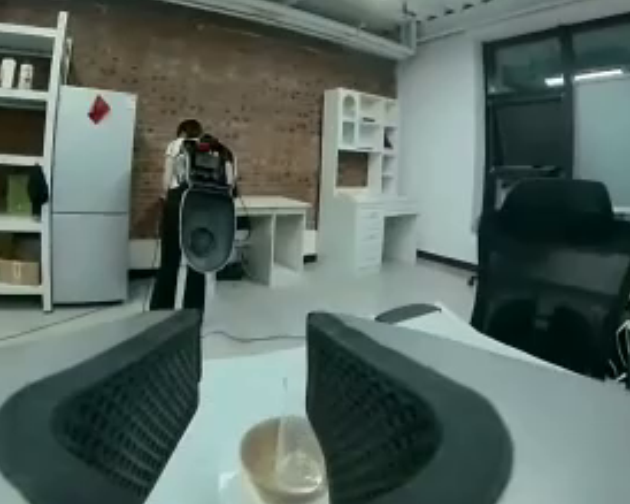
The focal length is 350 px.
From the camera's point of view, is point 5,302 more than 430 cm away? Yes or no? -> No
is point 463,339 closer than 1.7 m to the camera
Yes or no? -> Yes
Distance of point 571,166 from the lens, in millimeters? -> Its depth is about 3081 mm.
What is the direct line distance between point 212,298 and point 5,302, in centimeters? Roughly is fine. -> Estimated: 151 cm.
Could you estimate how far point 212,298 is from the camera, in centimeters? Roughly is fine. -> The depth is 274 cm.
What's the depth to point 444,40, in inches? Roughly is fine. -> About 140 in from the camera.
